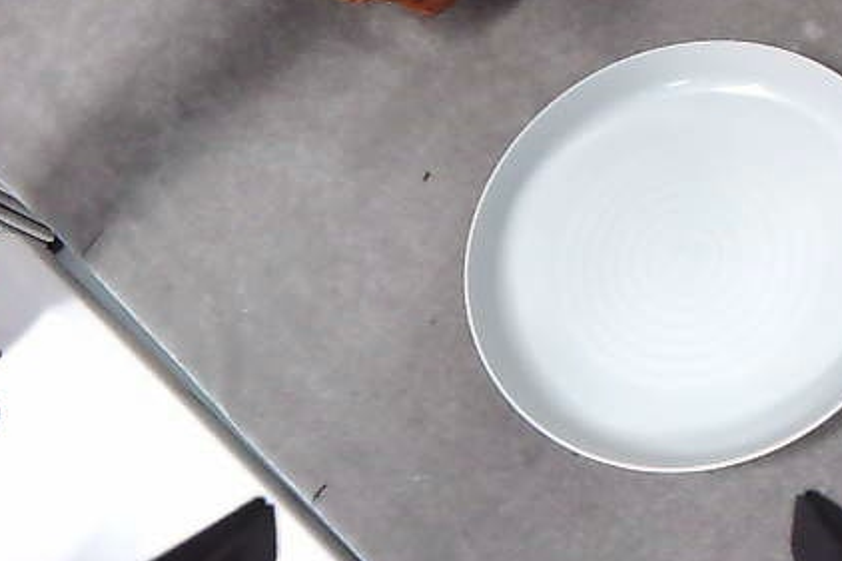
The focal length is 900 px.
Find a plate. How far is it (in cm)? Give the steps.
Position in the image: (699, 234)
Edge pixels: (695, 42), (695, 470)
Apparent size = 470 - 42 = 428 px
Real size ≈ 18.2 cm
Distance = focal length · real size / apparent size = 900 · 18.2 / 428 = 38.3 cm
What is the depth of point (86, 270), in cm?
53.0
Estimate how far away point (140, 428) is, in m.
0.46
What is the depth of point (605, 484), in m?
0.36
